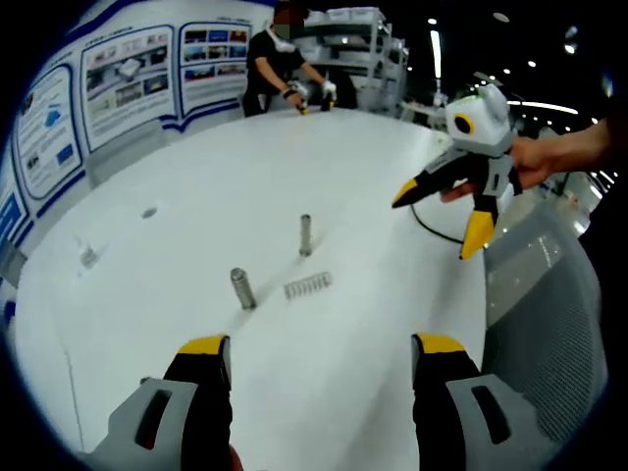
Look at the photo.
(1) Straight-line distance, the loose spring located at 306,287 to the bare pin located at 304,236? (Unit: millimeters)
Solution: They're about 59 millimeters apart.
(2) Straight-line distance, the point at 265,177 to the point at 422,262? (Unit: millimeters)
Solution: They're about 355 millimeters apart.
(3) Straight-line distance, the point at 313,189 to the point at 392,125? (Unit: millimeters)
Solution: They're about 1021 millimeters apart.
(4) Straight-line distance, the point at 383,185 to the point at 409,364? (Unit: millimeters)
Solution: They're about 364 millimeters apart.
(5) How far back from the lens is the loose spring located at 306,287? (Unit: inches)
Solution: I'd say 9.3 inches.
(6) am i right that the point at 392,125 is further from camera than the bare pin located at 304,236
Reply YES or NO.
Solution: YES.
